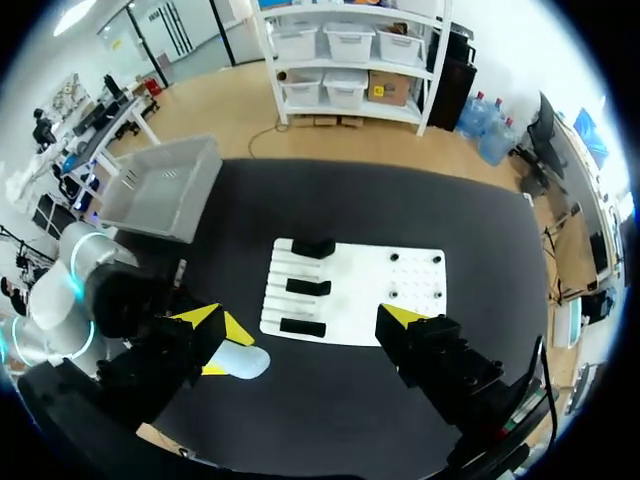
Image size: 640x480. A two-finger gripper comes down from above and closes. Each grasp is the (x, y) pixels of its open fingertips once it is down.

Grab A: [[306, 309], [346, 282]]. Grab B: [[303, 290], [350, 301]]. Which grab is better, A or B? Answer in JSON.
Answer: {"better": "A", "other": "slips"}

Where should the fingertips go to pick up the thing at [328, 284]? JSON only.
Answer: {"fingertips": [[308, 302], [311, 276]]}

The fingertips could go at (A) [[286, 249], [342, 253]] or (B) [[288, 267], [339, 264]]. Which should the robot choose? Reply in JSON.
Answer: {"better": "A", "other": "slips"}

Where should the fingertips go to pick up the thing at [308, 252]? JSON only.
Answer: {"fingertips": [[312, 266], [315, 240]]}

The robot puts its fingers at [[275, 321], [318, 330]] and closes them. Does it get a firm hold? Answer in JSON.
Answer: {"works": false, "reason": "finger_hits_object"}

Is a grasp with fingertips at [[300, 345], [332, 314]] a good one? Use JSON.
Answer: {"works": true}

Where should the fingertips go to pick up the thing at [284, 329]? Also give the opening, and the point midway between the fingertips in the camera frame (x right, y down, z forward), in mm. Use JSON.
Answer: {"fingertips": [[302, 340], [306, 313]], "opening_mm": 42, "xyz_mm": [-4, 139, 291]}

